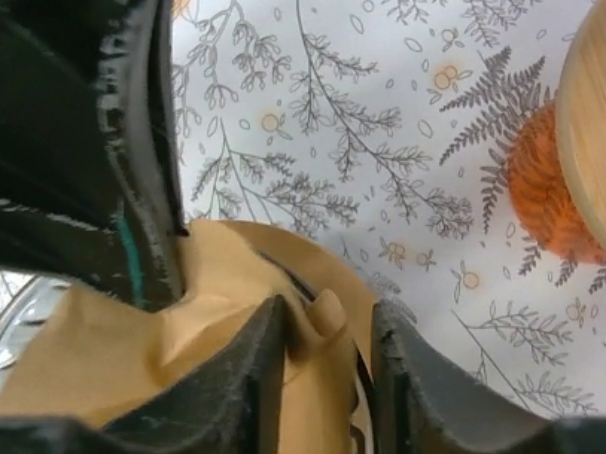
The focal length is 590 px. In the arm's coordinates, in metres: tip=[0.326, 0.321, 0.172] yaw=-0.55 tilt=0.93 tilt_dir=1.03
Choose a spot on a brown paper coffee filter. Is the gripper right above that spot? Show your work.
Brown paper coffee filter: pixel (104, 355)
Spot straight below the gripper: (327, 311)
Error right in the picture ≈ -0.061 m
Error up in the picture ≈ -0.012 m
Picture right, in the arm's axes = (cos(yaw), sin(yaw)) = (cos(-0.55), sin(-0.55)) = (0.853, -0.523)
Picture up, in the arm's axes = (-sin(yaw), cos(yaw)) = (0.523, 0.853)
Move = error right · picture right + error up · picture up = -0.061 · (0.853, -0.523) + (-0.012) · (0.523, 0.853) = (-0.058, 0.022) m
Goal = tip + move = (0.326, 0.321) + (-0.058, 0.022) = (0.268, 0.343) m
Distance to move = √((-0.058)² + 0.022²) = 0.062 m
Lined up (within 0.02 m)? 0.062 ≥ 0.02, so no
